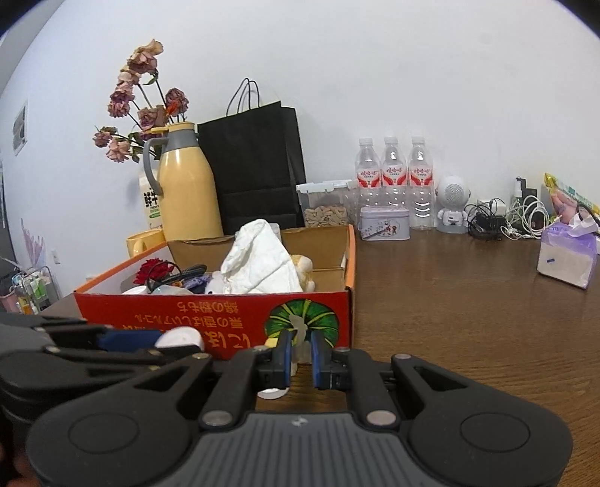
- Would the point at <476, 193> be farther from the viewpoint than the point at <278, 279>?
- yes
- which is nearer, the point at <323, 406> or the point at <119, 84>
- Looks like the point at <323, 406>.
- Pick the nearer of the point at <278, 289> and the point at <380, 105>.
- The point at <278, 289> is closest.
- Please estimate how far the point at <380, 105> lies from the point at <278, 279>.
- I'd say 55.6 cm.
